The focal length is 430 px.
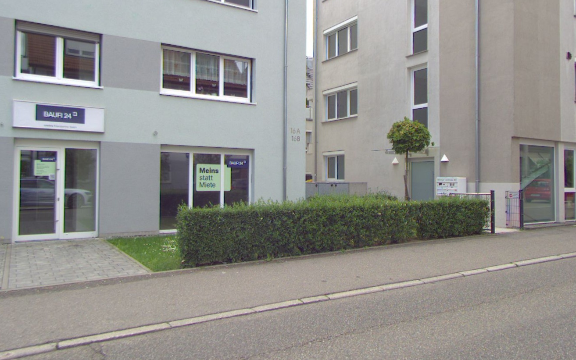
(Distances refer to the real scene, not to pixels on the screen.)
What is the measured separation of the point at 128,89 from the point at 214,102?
7.97ft

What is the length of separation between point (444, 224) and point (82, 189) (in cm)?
980

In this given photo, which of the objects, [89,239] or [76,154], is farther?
[76,154]

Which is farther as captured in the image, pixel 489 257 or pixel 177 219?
pixel 489 257

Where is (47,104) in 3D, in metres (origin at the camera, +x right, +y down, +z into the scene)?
(-5.70, -1.71, 9.97)

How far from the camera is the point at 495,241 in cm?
1005

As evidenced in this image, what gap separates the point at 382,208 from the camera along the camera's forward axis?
9.52 metres

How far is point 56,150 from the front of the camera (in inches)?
406

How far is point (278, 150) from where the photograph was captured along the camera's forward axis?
1352cm

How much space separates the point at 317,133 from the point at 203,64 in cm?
885

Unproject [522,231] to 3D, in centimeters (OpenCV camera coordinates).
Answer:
(607, 127, 1149)

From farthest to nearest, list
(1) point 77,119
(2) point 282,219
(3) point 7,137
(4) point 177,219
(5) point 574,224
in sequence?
(5) point 574,224 > (1) point 77,119 > (3) point 7,137 > (2) point 282,219 > (4) point 177,219

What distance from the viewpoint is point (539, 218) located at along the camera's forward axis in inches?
547

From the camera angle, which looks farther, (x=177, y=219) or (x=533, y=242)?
(x=533, y=242)

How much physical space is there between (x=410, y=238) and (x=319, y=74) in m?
12.1

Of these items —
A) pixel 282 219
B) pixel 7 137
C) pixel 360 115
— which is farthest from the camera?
pixel 360 115

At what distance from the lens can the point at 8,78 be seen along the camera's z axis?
31.4 feet

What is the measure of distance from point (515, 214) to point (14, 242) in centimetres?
1331

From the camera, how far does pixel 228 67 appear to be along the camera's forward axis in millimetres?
12997

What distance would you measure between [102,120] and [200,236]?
5240 millimetres

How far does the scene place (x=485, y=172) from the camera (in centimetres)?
1338

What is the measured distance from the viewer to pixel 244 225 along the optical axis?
7679 millimetres

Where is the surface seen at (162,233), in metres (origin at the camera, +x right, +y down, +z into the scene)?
(-3.19, 1.29, 10.89)
